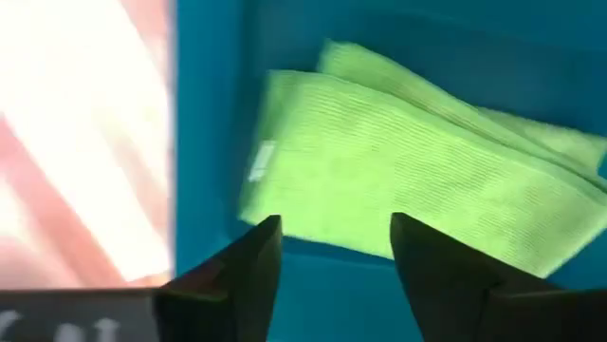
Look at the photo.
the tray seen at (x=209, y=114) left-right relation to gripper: Left.
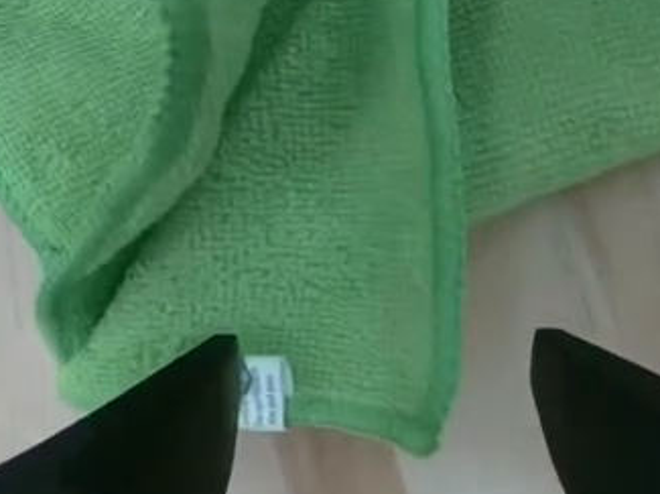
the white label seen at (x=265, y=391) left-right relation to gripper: Left.
